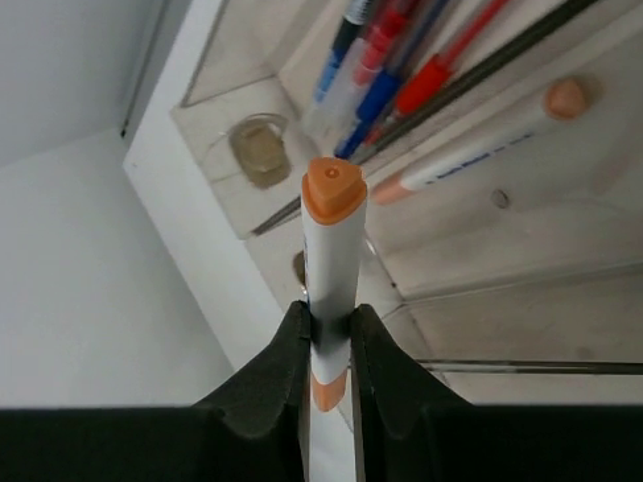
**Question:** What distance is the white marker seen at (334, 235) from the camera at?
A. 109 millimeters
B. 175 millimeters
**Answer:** A

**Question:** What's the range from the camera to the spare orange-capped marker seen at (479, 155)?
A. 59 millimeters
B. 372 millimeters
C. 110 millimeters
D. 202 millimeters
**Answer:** D

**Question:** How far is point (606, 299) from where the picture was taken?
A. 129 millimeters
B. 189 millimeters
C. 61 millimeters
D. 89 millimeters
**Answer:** B

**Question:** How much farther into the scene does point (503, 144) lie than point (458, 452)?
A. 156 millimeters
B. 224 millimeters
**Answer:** A

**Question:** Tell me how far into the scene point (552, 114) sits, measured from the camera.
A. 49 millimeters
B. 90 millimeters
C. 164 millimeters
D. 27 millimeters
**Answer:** C

